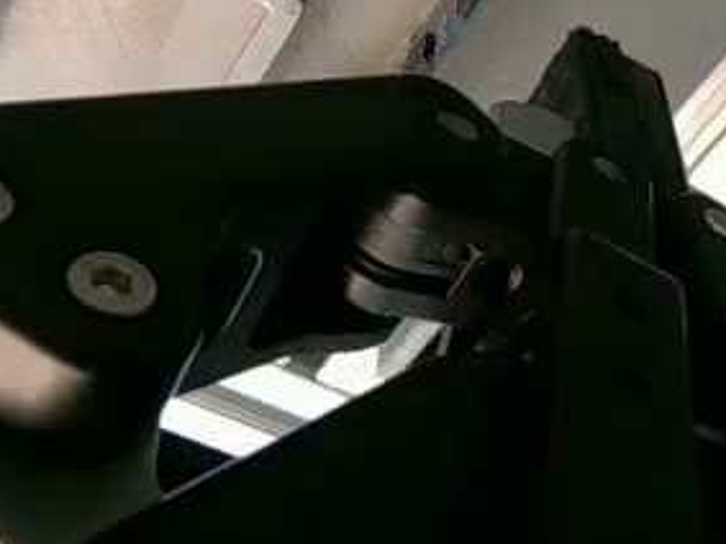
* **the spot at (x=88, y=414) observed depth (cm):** 8.1
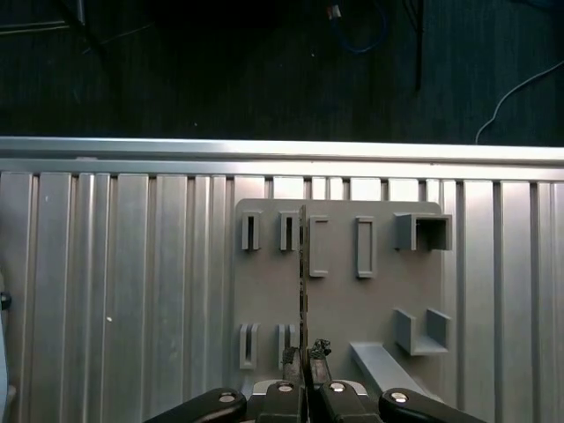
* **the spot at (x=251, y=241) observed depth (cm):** 33.3
